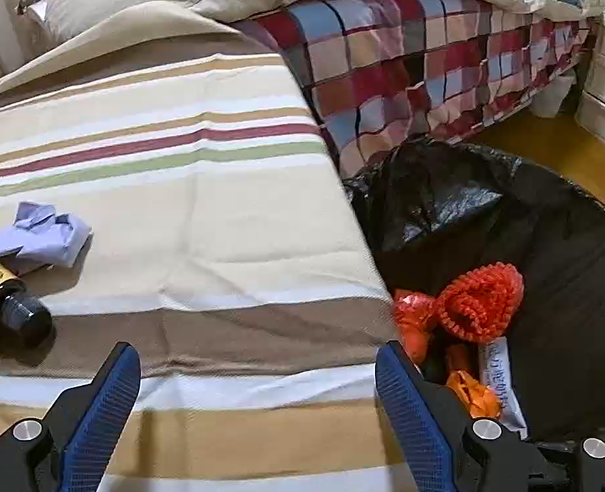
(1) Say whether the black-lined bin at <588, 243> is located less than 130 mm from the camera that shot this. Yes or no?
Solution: no
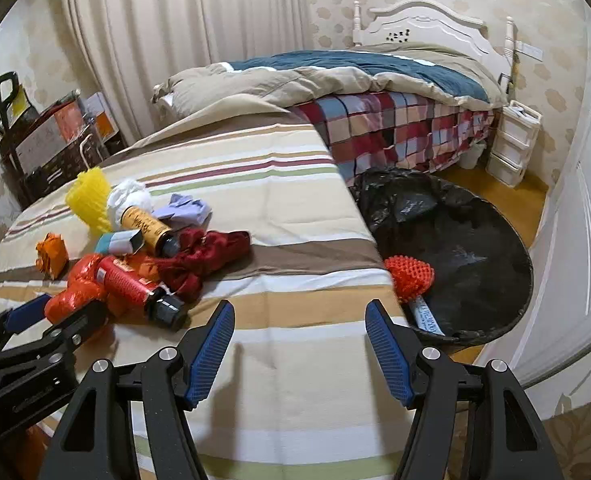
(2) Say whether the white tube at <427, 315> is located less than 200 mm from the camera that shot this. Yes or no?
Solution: no
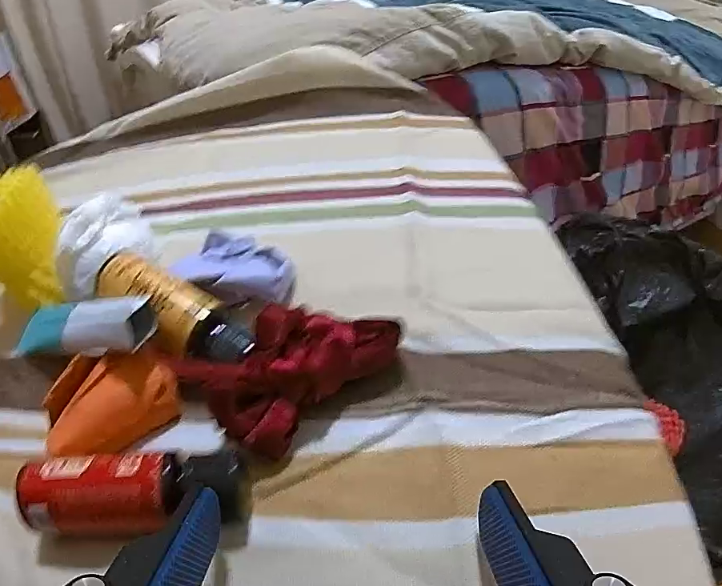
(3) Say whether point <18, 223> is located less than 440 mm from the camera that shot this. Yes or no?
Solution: yes
